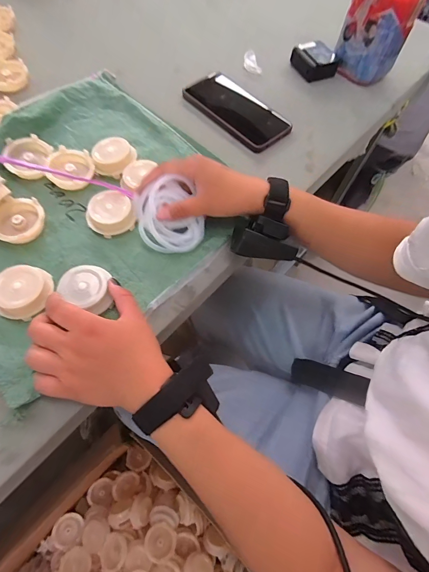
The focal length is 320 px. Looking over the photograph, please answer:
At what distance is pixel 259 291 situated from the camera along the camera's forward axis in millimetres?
514

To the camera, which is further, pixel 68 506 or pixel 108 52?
pixel 68 506

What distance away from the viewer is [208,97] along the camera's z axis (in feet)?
1.576

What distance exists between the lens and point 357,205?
0.970 m

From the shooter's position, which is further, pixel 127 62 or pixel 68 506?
pixel 68 506

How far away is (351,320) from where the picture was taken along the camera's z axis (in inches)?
17.51

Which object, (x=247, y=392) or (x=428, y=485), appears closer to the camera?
(x=428, y=485)

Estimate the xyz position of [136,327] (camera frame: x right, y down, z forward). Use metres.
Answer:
(-0.074, 0.040, 0.302)

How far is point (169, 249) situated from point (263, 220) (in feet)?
0.356

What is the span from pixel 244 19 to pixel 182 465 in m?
0.745

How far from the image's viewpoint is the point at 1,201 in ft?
1.198

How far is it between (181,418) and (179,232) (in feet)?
0.636

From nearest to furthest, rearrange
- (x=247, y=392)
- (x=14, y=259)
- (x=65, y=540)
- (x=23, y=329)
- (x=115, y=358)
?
(x=115, y=358)
(x=23, y=329)
(x=14, y=259)
(x=247, y=392)
(x=65, y=540)

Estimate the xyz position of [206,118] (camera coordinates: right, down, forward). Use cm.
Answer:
(-1.3, -25.0, 47.4)

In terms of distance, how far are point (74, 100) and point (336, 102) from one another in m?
0.407

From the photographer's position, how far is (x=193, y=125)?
468 millimetres

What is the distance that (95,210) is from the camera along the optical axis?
1.182ft

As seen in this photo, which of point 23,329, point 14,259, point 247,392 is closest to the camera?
point 23,329

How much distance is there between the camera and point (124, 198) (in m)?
0.373

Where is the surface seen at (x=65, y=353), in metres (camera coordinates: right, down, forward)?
(-0.130, 0.059, 0.278)

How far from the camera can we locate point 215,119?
0.468m

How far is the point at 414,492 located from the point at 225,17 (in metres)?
0.739

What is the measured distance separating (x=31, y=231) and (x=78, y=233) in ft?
0.156
